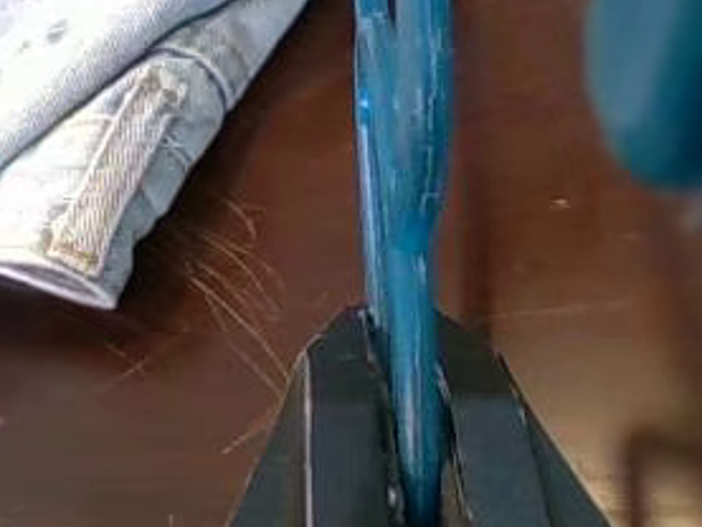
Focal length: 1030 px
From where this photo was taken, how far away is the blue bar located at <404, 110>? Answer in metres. 0.091
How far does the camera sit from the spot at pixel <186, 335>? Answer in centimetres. 23.2
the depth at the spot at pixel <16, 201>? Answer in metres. 0.242
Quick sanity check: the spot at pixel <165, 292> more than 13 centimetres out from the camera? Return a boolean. true
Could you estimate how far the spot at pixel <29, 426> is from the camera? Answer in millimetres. 239
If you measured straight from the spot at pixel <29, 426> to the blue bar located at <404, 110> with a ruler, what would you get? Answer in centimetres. 17.6
